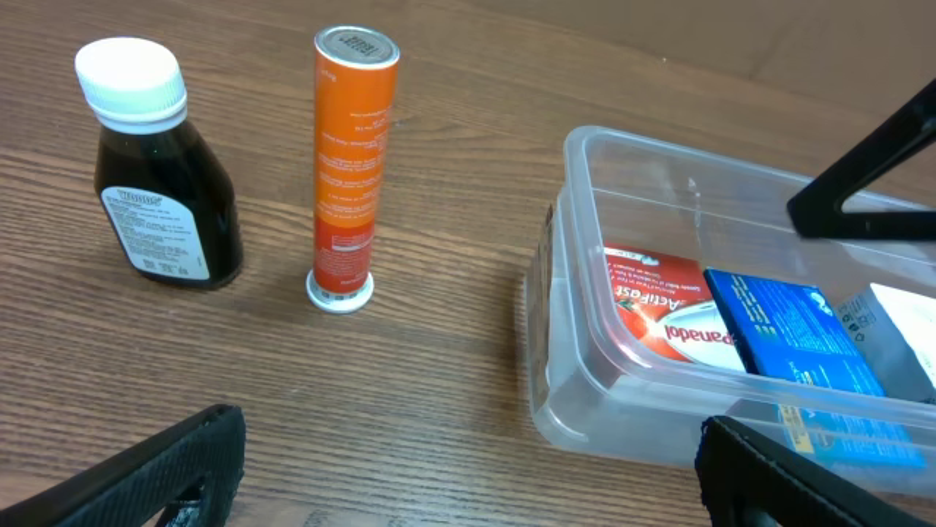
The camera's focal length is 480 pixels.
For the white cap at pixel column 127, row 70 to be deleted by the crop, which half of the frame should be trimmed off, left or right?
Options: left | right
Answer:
left
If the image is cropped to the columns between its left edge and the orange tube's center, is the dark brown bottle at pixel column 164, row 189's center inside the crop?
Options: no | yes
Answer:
yes
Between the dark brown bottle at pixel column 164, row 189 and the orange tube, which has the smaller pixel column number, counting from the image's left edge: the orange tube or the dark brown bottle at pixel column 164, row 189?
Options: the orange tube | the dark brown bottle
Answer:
the dark brown bottle
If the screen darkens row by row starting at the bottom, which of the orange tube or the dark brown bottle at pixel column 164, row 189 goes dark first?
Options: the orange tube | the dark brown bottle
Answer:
the dark brown bottle
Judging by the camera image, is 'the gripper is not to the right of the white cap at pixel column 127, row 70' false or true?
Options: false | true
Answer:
false
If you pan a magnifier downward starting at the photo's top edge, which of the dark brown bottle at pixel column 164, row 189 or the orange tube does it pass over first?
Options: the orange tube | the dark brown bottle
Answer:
the orange tube
